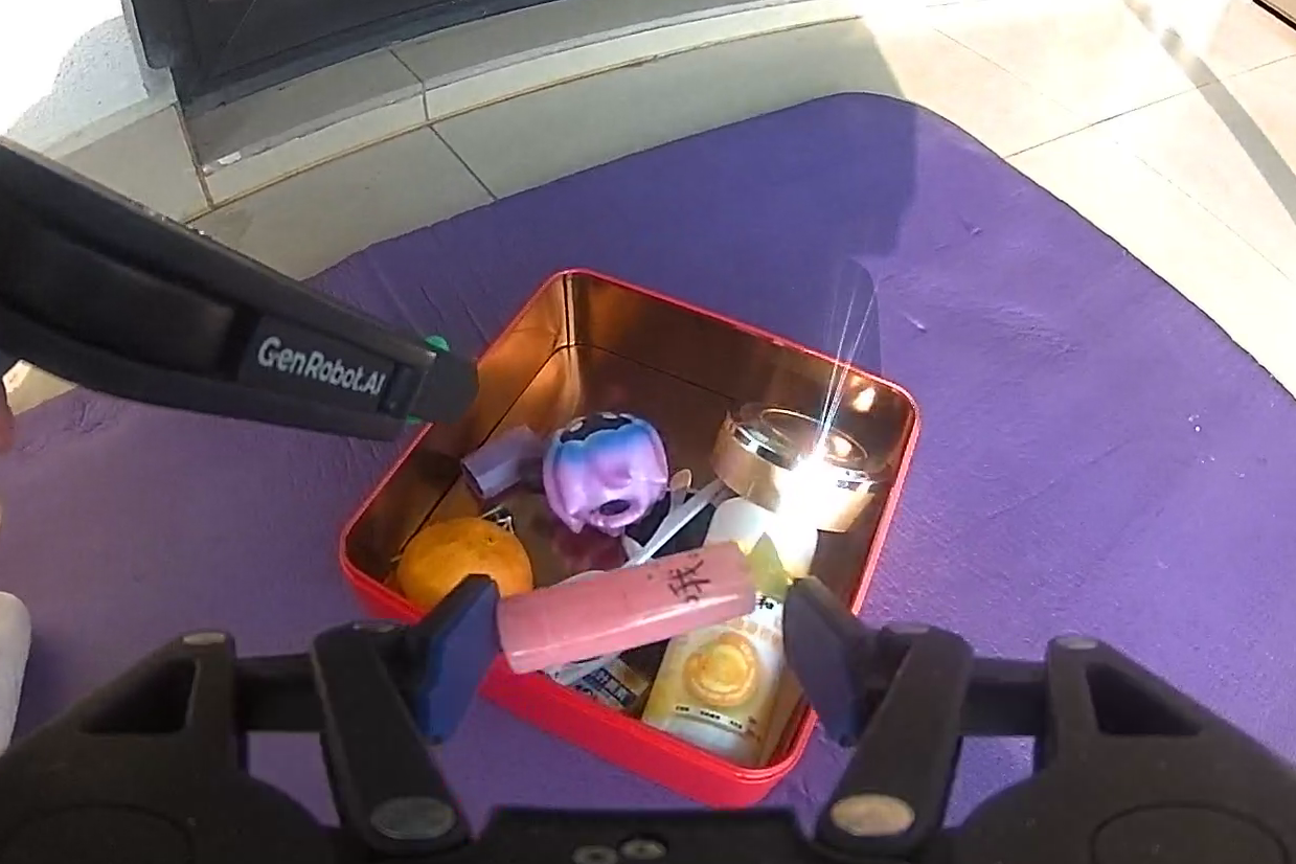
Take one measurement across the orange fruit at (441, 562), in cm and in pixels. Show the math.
Real span ≈ 4.7 cm
Opposite edges: (396, 570), (525, 549)
Span in the image = √((525 − 396)² + (570 − 549)²) = 131 px
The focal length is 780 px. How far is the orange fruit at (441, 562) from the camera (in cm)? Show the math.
Depth = focal length × real span / span in the image = 780 × 4.7 / 131 = 28.0 cm
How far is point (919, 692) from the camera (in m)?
0.08
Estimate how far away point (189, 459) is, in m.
0.35
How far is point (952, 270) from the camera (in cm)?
45.9
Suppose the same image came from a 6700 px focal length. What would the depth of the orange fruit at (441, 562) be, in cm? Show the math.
Depth = focal length × real span / span in the image = 6700 × 4.7 / 131 = 240.4 cm
